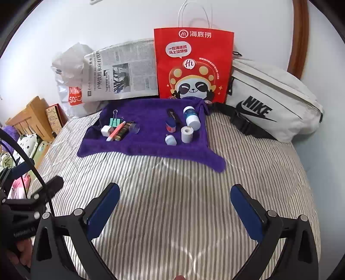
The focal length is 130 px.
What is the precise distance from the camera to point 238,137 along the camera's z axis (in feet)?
1.121

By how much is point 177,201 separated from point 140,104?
13.20 inches

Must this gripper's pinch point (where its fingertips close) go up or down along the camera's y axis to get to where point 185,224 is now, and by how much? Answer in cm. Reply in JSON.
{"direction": "down", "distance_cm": 10.2}

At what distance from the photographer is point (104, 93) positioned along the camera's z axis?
371 millimetres

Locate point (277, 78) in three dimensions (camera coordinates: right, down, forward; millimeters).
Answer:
(278, -186, 243)

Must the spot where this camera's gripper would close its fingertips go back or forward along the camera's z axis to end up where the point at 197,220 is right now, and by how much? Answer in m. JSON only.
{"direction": "forward", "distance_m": 0.079}

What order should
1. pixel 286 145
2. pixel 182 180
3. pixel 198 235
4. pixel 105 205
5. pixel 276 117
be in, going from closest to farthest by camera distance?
pixel 105 205, pixel 198 235, pixel 182 180, pixel 276 117, pixel 286 145

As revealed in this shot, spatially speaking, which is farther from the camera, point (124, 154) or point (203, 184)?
point (124, 154)

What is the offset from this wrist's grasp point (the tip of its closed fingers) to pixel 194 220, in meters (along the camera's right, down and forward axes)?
(0.033, 0.097, 0.079)

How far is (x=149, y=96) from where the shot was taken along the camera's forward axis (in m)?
0.419

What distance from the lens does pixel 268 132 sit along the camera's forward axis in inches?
12.98

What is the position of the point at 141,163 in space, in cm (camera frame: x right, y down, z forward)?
(-7.7, 3.9, 29.4)

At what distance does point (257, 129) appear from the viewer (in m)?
0.327

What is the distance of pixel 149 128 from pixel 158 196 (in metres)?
0.201

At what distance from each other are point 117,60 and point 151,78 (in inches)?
5.38

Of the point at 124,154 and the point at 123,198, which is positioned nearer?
the point at 123,198

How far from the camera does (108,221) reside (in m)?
0.204

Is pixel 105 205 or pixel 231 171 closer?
pixel 105 205

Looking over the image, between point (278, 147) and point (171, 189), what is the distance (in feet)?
1.089

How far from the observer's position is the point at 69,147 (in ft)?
1.123

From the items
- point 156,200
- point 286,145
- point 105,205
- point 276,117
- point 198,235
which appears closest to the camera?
point 105,205

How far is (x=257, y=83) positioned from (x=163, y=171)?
35.2cm

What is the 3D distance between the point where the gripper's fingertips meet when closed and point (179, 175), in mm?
145

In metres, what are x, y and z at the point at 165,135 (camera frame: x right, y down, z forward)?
(-0.023, -0.029, 0.329)

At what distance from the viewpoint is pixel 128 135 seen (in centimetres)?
35.5

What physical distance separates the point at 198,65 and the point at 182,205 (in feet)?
1.217

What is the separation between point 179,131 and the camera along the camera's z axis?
357 millimetres
